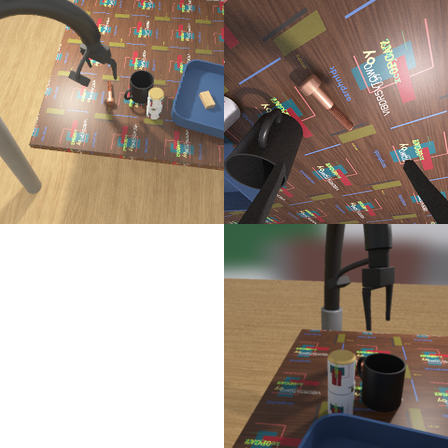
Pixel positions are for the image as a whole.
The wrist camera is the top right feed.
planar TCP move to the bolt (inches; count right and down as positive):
[-0.8, -0.9]
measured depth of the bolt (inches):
8.1
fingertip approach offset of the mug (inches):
2.1
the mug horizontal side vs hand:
left
